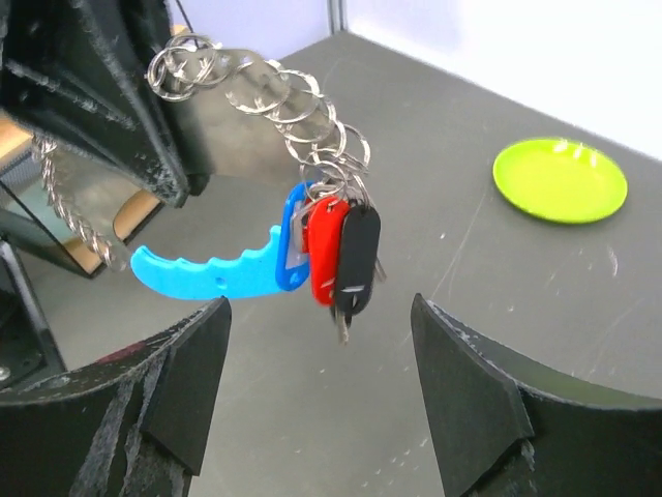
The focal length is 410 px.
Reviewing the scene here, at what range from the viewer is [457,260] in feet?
1.480

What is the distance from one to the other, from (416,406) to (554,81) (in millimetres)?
536

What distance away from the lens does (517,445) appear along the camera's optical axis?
0.223 feet

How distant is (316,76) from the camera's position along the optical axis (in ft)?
2.437

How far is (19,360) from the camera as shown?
0.406m

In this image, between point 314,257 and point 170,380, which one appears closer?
point 170,380

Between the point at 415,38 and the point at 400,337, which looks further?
the point at 415,38

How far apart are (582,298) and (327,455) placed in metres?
0.295

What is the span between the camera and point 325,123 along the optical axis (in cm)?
15.7

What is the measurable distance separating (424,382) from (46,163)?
0.208 metres

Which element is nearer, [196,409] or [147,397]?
[147,397]

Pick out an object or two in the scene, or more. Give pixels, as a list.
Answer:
- chain (271,95)

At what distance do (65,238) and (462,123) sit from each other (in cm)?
56.2

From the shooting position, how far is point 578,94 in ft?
1.939

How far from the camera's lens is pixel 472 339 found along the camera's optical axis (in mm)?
109

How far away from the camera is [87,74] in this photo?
6.11 inches

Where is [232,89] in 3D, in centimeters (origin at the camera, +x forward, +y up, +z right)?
(15.4, 6.2, -3.8)

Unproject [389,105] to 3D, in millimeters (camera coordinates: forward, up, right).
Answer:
(660, 239, 95)
